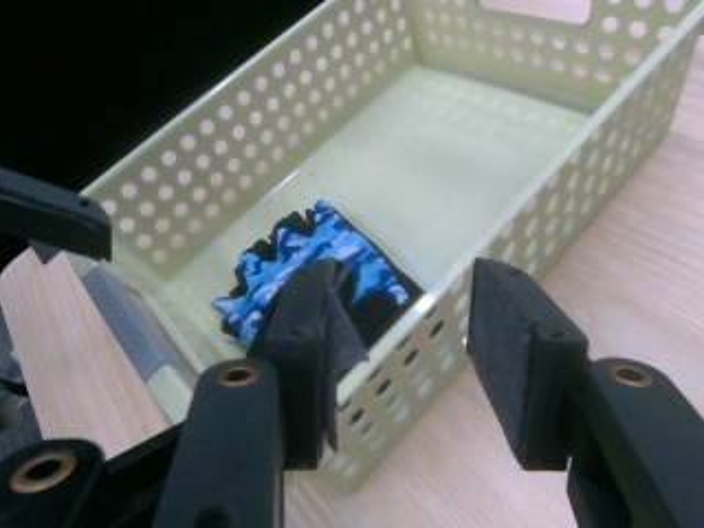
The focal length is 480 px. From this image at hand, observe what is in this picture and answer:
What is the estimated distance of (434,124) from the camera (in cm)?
33.1

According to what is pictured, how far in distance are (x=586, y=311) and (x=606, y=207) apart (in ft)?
0.210

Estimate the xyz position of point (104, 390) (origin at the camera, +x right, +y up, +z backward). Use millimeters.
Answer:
(-151, -77, -294)

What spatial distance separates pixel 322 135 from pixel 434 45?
4.29 inches

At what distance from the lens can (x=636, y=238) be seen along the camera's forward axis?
0.236m

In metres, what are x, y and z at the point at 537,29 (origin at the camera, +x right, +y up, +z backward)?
(0.113, 0.142, -0.287)

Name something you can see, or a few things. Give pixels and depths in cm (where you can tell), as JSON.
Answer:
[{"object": "perforated wall", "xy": [511, 254]}, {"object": "glove", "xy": [300, 251], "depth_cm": 27.1}]

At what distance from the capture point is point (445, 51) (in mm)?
354

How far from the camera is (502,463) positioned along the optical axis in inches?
7.85

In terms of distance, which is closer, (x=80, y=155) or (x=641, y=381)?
(x=641, y=381)

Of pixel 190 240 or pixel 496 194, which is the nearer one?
pixel 496 194

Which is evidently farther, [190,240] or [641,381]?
[190,240]

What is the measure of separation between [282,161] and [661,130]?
234mm

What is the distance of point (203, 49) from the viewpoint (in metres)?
1.039

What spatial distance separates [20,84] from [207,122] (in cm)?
81.0

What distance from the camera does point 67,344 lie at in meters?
0.329

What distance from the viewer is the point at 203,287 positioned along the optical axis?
0.315 m

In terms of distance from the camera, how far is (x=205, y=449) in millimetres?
55
